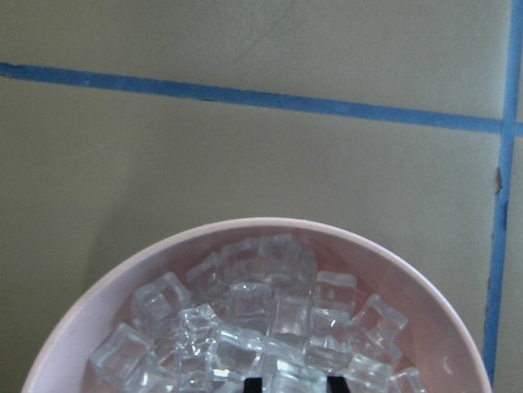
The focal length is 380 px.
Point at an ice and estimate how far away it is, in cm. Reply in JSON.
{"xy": [335, 288], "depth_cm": 20.6}
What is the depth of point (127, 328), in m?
0.200
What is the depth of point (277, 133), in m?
0.255
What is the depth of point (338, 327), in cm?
20.0
